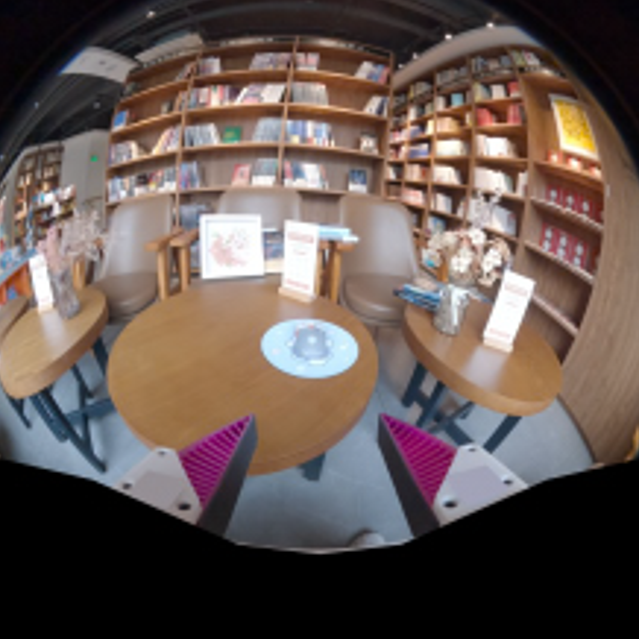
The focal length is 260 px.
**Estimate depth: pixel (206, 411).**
Roughly 34.8 centimetres from the viewpoint.

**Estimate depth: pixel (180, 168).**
Roughly 161.7 centimetres from the viewpoint.

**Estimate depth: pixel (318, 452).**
Roughly 34.4 centimetres from the viewpoint.

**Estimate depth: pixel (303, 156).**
Roughly 195.6 centimetres from the viewpoint.

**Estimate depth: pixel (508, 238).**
Roughly 181.9 centimetres from the viewpoint.

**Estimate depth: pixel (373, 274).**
Roughly 132.7 centimetres from the viewpoint.

